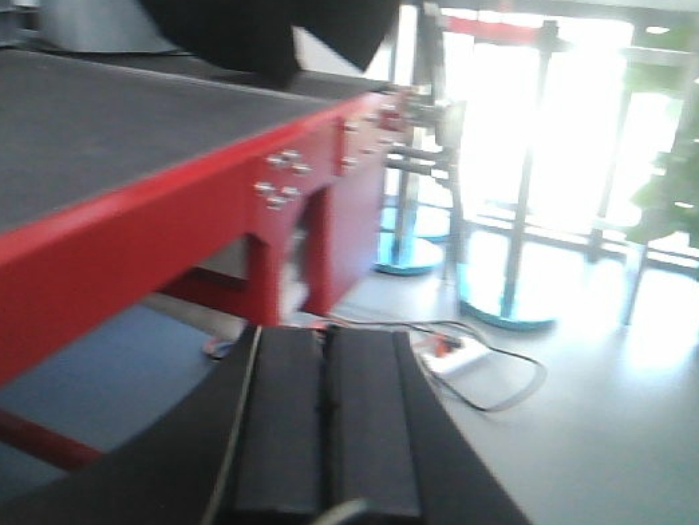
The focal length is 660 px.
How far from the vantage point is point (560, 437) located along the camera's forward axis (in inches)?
60.25

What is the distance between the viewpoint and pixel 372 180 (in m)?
1.15

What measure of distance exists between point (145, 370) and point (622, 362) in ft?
4.09

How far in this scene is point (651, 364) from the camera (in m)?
1.84

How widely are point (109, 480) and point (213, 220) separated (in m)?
0.63

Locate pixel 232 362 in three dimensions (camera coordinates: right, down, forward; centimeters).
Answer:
(-1.9, 1.6, 10.8)

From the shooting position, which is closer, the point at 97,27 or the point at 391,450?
the point at 391,450

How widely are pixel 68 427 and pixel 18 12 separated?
0.88 metres

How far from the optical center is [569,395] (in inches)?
65.98

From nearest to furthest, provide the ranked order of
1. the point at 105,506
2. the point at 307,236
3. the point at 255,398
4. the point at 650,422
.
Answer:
the point at 105,506 → the point at 255,398 → the point at 307,236 → the point at 650,422

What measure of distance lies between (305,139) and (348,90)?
24.7 centimetres

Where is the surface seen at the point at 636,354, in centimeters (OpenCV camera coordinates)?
(78.0, 24.8, 188.2)

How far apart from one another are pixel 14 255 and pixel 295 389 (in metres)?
0.41

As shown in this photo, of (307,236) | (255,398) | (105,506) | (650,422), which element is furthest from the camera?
(650,422)

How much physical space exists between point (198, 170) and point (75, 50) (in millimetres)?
796

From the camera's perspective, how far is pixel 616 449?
4.936 feet

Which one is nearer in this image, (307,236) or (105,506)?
(105,506)

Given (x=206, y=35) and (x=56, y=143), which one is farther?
(x=206, y=35)

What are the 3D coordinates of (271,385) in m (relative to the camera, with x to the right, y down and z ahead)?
(-0.012, 0.019, 0.103)

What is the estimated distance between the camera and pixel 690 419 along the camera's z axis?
163.3 cm

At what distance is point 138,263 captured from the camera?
0.60m

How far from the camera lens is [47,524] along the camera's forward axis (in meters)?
0.06

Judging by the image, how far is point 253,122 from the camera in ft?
2.83
